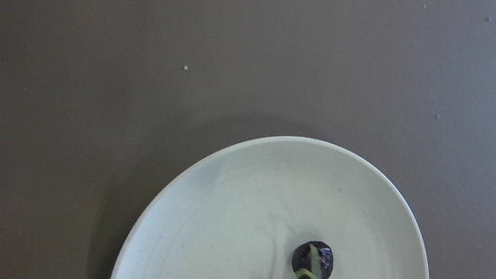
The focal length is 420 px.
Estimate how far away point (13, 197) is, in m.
0.244
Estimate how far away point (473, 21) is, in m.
0.338
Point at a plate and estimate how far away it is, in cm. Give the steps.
Pixel: (211, 245)
Edge pixels: (126, 241), (422, 241)
Span in pixels = 422 - 126 = 296 px
True span: about 19.3 cm
Distance from the camera = focal length * true span / span in pixels = 420 * 19.3 / 296 = 27.4 cm
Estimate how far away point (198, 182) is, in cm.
25.7
